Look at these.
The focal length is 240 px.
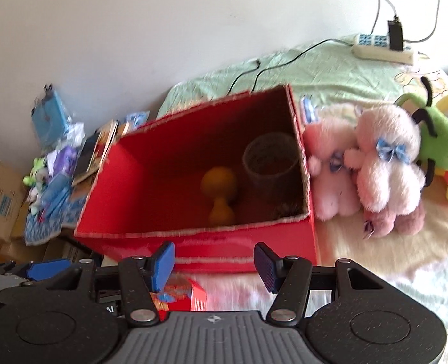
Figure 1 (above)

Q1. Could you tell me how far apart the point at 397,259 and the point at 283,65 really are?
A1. roughly 51.6 cm

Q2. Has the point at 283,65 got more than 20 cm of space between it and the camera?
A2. yes

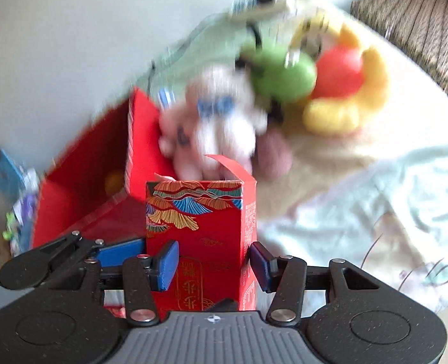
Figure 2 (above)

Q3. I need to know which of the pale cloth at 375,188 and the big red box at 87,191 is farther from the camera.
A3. the big red box

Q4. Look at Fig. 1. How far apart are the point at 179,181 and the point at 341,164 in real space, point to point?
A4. roughly 28.8 cm

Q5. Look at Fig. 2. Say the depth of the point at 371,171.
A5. roughly 23.1 cm

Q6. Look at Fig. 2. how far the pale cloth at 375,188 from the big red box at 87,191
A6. roughly 53.4 cm

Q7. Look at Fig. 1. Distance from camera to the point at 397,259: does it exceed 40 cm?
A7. no

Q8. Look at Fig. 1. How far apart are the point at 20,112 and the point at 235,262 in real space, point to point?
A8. roughly 123.7 cm

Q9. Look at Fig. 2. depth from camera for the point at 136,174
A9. roughly 24.2 cm

